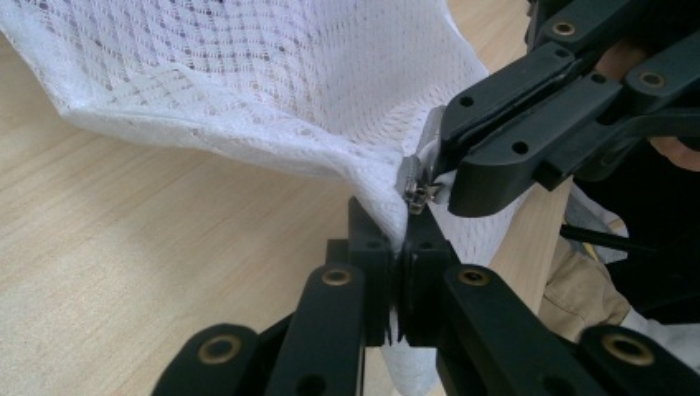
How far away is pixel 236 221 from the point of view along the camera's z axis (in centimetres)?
15.2

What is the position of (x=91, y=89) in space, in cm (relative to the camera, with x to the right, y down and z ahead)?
(-8.2, -3.4, 11.3)

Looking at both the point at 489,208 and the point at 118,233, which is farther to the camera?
the point at 118,233

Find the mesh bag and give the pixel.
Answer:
[273,91]

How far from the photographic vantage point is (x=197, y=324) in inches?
5.12

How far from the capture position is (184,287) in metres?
0.133

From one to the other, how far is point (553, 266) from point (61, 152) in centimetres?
37.6

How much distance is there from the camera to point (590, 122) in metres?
0.081

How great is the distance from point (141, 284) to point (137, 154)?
2.08 inches

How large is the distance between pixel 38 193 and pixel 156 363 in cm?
7.1

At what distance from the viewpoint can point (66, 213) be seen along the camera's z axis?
0.408 ft

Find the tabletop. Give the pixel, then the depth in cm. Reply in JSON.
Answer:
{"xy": [124, 248], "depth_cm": 12.9}

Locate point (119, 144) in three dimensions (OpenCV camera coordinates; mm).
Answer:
(-92, -22, 142)

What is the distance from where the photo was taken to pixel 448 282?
0.069 meters

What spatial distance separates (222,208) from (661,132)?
14.7 cm

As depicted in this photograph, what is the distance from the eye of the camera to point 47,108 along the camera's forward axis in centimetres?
13.5

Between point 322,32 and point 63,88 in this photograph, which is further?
point 322,32

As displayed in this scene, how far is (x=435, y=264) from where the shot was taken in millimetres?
75

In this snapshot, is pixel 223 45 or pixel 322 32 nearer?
pixel 223 45
